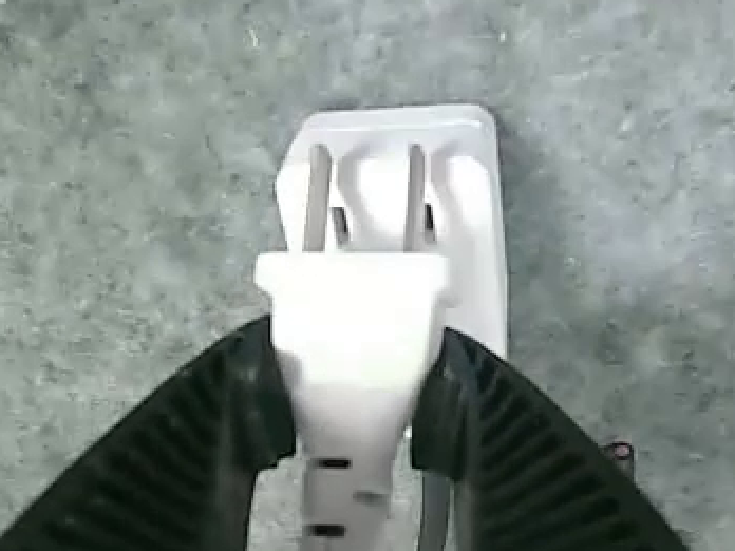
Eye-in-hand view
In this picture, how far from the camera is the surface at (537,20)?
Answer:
about 13.3 centimetres
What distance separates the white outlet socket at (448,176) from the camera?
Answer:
about 13.0 centimetres
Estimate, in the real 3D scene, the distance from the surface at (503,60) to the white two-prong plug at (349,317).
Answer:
about 4.5 centimetres
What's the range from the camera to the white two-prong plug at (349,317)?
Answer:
about 12.3 centimetres
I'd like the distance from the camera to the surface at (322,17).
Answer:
about 13.8 centimetres
